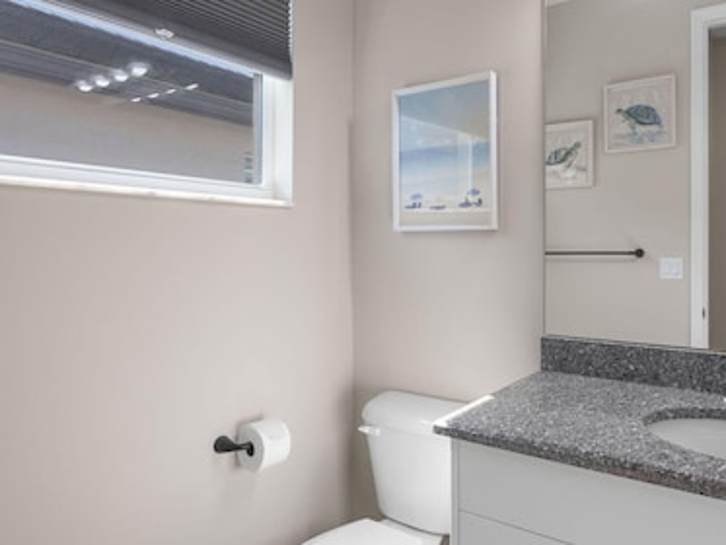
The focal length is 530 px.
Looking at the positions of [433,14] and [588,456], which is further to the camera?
[433,14]

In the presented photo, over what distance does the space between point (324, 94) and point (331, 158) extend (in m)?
0.22

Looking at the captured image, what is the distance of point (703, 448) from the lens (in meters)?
1.13

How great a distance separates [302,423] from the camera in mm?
1883

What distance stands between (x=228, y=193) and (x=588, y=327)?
1165mm

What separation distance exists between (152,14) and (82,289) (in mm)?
732

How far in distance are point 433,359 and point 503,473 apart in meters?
0.76

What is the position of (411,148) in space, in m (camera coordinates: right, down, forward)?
(0.18, -0.43, 1.82)

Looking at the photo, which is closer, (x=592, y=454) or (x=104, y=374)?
(x=592, y=454)

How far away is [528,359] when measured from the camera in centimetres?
159

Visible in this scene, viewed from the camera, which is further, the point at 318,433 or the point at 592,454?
the point at 318,433

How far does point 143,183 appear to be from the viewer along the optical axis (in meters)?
1.55

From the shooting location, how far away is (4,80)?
1372mm

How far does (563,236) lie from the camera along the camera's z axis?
4.86 ft

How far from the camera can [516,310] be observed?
1.61 metres

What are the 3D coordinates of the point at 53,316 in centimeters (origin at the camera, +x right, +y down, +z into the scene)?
(-69, 10, 137)

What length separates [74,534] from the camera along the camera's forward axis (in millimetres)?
1421

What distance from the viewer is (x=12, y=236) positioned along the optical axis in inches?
51.3

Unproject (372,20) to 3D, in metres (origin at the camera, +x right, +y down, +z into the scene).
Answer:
(0.05, -0.93, 1.94)

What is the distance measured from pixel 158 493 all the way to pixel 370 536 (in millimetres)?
588

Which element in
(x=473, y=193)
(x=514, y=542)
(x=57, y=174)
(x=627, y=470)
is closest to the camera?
(x=627, y=470)

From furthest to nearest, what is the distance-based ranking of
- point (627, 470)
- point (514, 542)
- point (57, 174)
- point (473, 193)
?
point (473, 193), point (57, 174), point (514, 542), point (627, 470)

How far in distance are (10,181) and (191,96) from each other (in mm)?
580
